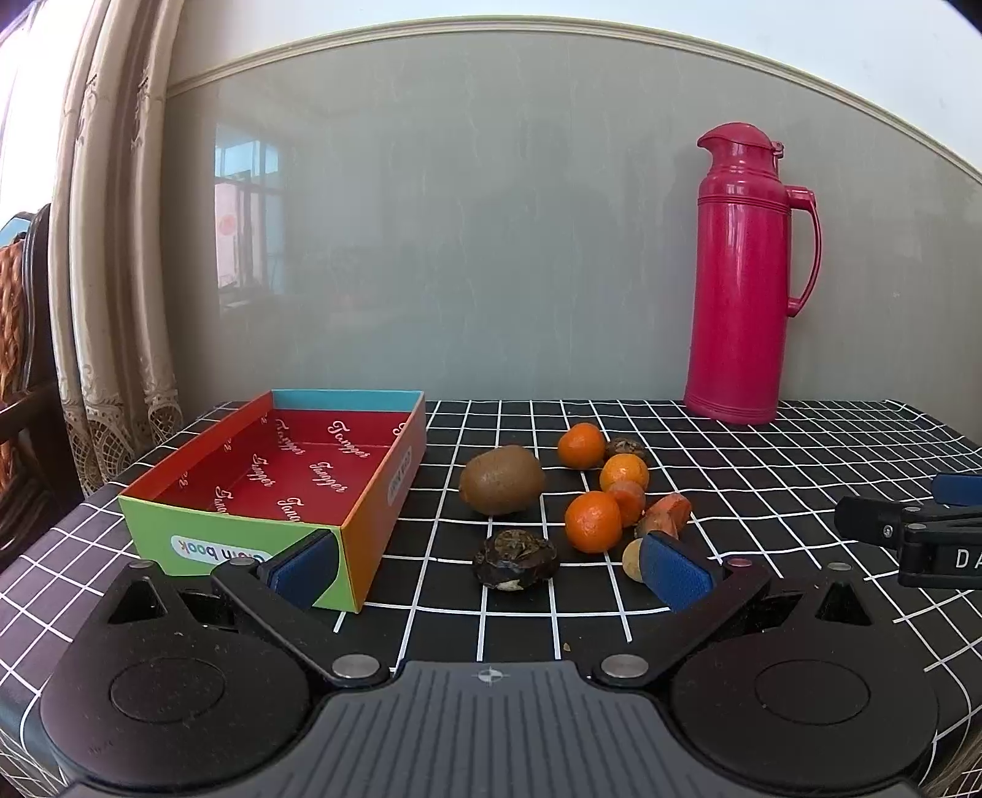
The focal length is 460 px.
From where the camera stands, is the box or the kiwi near x=502, y=480 closer? Return JSON.
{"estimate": "kiwi"}
Compute the depth of the tall pink flask in camera coordinates. (Unit: cm) Return JSON.
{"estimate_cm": 49.1}
Could a parallel gripper set to 10 cm close around the kiwi near x=502, y=480? Return JSON.
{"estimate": true}
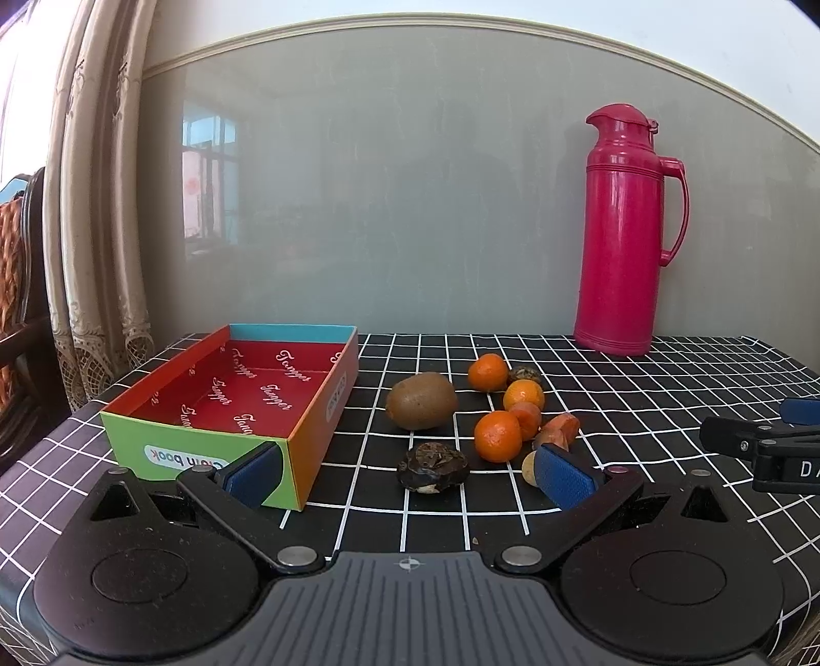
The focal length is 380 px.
From where the camera stands, is the box or the kiwi near x=423, y=401 closer? Return JSON.
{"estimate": "kiwi"}
Compute the depth of the tall pink flask in camera coordinates. (Unit: cm) Return JSON.
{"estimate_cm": 48.9}
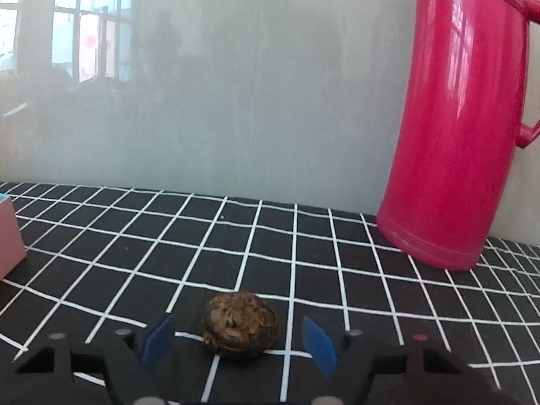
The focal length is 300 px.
Compute the depth of the small dark shrivelled fruit in camera coordinates. (Unit: cm) Return JSON.
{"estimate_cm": 15.7}
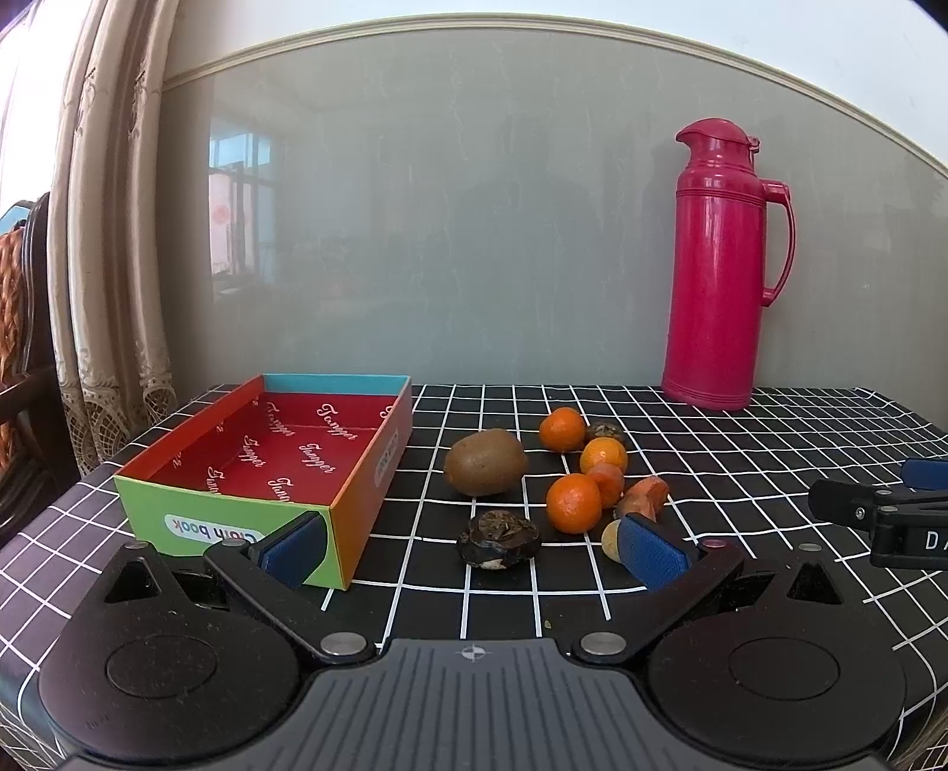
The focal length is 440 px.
Compute the depth of the box in camera coordinates. (Unit: cm) Return JSON.
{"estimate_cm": 40.6}
